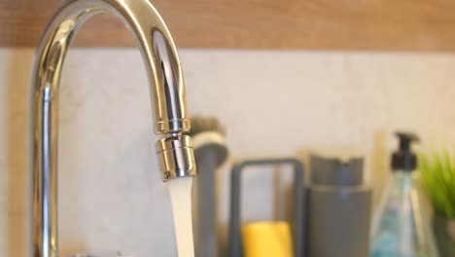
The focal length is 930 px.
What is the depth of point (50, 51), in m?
0.968
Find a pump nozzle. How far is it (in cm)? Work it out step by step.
Pixel: (404, 153)
Opposite edges: (402, 169), (407, 132)
Span in the image = √((407 − 402)² + (169 − 132)²) = 37 px
True span ≈ 5.0 cm
Depth = focal length × true span / span in the image = 930 × 5.0 / 37 = 125.7 cm
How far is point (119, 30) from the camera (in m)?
1.109
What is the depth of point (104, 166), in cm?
112.2
